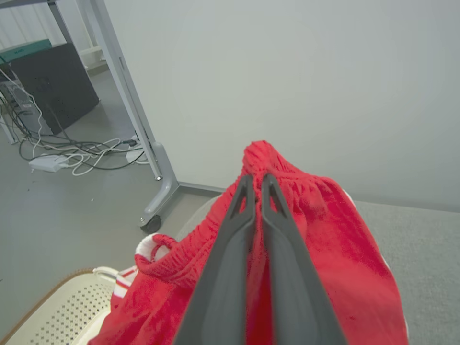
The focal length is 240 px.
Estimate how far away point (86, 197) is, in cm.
95.3
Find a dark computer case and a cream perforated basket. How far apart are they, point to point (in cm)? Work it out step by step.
Dark computer case: pixel (48, 72), depth ≈ 134.8 cm
Cream perforated basket: pixel (63, 321), depth ≈ 49.7 cm
Offset in the image plane ≈ 124.3 cm
Depth offset = 134.8 - 49.7 = 85.1 cm
Distance = √(offset in the image plane² + depth offset²) = √(124.3² + 85.1²) = 150.6 cm
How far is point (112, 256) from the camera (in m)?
0.729
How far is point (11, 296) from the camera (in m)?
0.644
